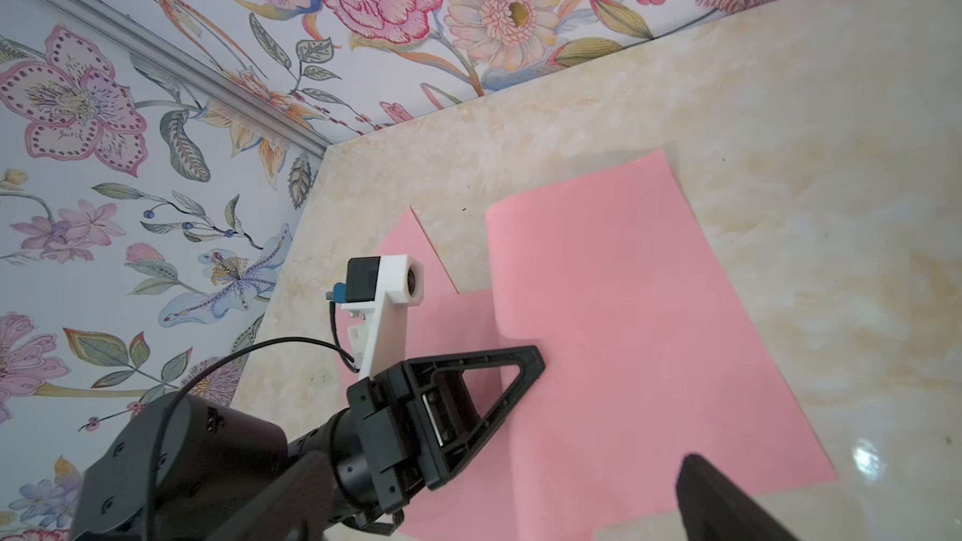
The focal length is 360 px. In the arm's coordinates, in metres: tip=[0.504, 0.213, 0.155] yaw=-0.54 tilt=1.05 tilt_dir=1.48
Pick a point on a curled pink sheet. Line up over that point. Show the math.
Curled pink sheet: pixel (614, 328)
Where the gripper would land: (662, 469)
Offset right in the picture ≈ -0.015 m
Offset up in the picture ≈ 0.075 m
Picture right, in the arm's axes = (cos(yaw), sin(yaw)) = (cos(-0.54), sin(-0.54)) = (0.858, -0.514)
Picture up, in the arm's axes = (-sin(yaw), cos(yaw)) = (0.514, 0.858)
Move = offset right × picture right + offset up × picture up = -0.015 × (0.858, -0.514) + 0.075 × (0.514, 0.858) = (0.026, 0.072) m
New position = tip + move = (0.504, 0.213) + (0.026, 0.072) = (0.530, 0.285) m
Length of the move = √(0.026² + 0.072²) = 0.077 m
Lined up before moving (within 0.02 m)? 0.077 ≥ 0.02, so no
